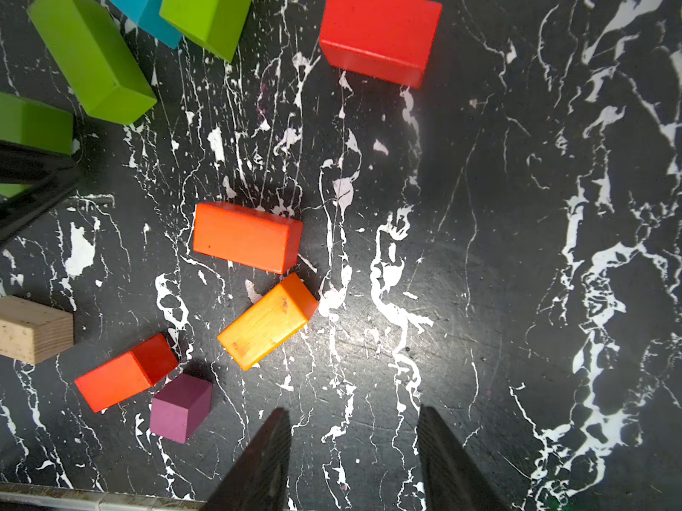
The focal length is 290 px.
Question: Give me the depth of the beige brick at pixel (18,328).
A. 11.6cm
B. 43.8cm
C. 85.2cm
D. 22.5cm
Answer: D

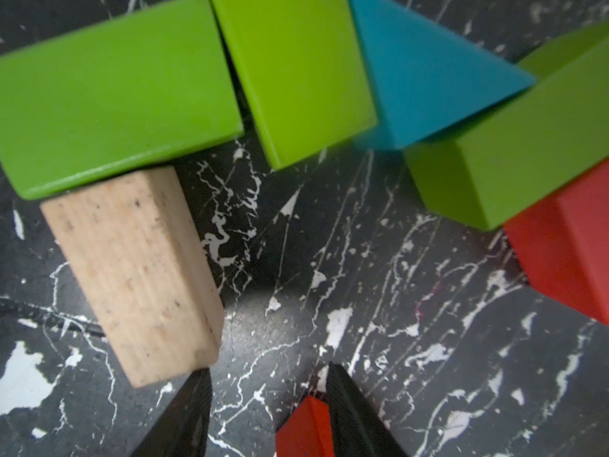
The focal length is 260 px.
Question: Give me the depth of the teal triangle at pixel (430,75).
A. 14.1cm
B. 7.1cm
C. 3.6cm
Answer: B

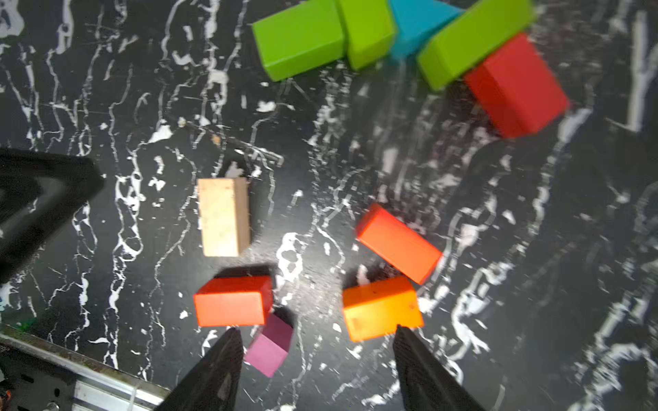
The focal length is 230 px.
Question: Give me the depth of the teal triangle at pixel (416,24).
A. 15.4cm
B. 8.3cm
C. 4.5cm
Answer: A

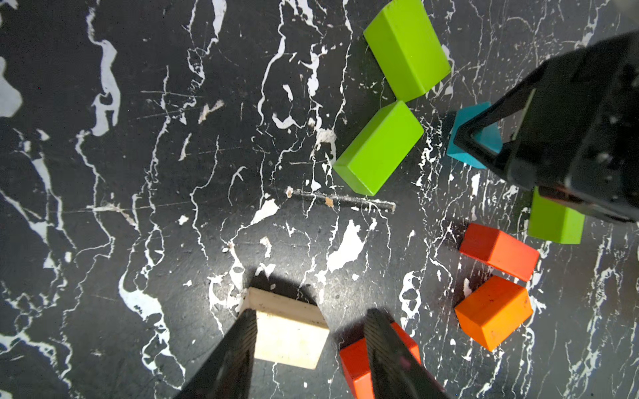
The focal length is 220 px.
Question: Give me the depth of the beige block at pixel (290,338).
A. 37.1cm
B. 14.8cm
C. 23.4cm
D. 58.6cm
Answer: B

